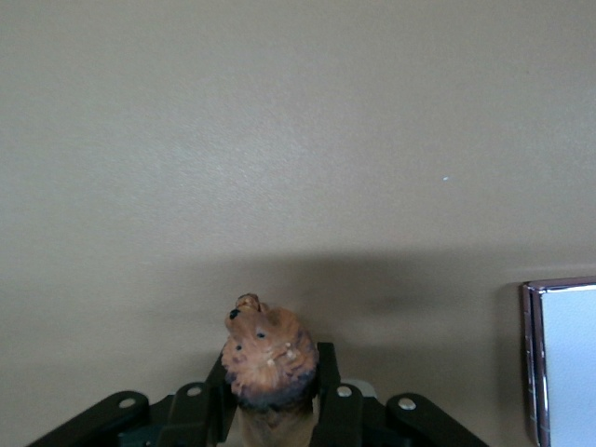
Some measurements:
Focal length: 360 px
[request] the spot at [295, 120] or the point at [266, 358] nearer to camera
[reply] point at [266, 358]
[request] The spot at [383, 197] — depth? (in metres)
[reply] 0.179
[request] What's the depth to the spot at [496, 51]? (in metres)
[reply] 0.177
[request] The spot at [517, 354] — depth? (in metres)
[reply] 0.181
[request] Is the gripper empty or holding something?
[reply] Holding something
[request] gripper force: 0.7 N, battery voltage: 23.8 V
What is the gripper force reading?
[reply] 0.7 N
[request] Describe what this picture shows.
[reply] A black gripper holds a small brown animal figurine in front of a plain beige surface, with a pale, dark-edged object partly visible at the right.
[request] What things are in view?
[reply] A furry-looking brown animal figurine, a black gripper, and part of a pale panel with a dark shiny edge are in view against a plain beige surface.
